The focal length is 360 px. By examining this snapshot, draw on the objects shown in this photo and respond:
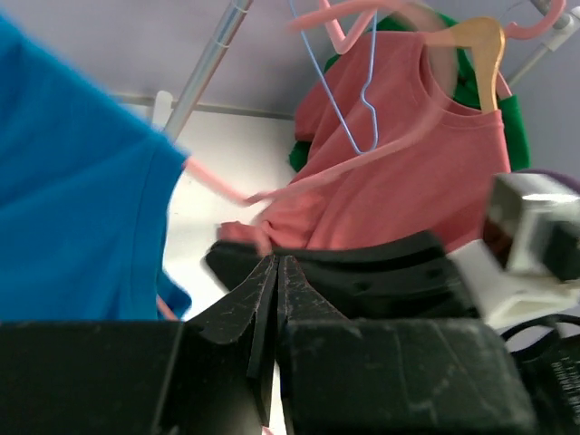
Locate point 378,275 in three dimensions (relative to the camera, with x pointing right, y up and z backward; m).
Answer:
(0.042, -0.026, -0.172)

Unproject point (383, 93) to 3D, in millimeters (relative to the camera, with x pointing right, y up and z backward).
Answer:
(161, 227, -624)

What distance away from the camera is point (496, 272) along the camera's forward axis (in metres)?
0.17

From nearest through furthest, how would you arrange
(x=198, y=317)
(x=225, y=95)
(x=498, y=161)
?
(x=198, y=317), (x=498, y=161), (x=225, y=95)

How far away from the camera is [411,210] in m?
0.55

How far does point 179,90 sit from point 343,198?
40.3 centimetres

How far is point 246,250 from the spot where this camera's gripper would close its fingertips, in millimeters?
41

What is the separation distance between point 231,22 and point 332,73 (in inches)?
15.23

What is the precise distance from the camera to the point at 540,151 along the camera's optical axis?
0.61m

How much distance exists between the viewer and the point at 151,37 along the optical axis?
0.60 metres

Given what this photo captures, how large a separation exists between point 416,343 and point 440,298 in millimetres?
137

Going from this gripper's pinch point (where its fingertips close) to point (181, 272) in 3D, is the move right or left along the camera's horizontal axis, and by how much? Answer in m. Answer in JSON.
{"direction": "left", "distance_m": 0.153}

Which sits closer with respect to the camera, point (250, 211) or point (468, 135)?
point (468, 135)

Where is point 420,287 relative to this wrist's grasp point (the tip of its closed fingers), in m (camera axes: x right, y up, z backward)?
(0.063, -0.013, -0.008)

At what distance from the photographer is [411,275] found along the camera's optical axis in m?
0.17

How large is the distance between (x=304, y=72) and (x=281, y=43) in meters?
0.12

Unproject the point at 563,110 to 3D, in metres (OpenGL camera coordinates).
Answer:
(0.445, 0.185, -0.577)

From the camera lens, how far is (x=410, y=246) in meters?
0.19

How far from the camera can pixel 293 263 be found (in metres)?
0.13

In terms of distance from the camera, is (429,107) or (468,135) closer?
(468,135)

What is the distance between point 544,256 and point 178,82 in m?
0.71

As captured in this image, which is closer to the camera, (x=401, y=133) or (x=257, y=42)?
(x=401, y=133)

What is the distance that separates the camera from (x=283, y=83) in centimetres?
85.0

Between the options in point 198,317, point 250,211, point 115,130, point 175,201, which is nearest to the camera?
point 198,317

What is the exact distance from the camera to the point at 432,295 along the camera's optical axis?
156 mm

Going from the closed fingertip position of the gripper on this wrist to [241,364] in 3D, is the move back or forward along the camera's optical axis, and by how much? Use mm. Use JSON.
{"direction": "back", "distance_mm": 91}

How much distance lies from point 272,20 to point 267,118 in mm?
229
